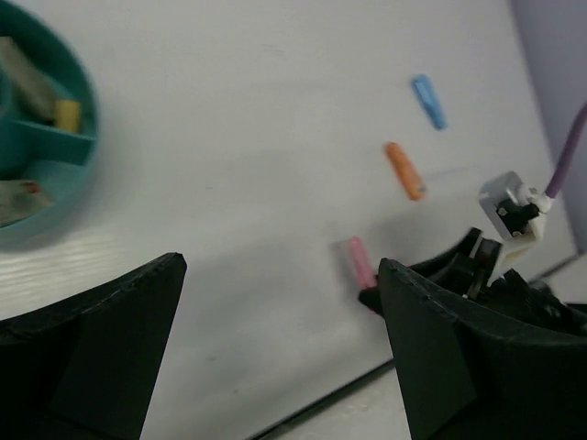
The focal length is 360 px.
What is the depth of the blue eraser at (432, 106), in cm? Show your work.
True span: about 8.6 cm
Endpoints: (417, 75), (444, 129)
Apparent span = sqrt((444 - 417)^2 + (129 - 75)^2) = 60 px
Distance from the camera = focal length * true span / apparent span = 360 * 8.6 / 60 = 51.6 cm
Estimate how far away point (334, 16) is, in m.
0.463
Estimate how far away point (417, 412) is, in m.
0.102
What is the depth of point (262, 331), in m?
0.358
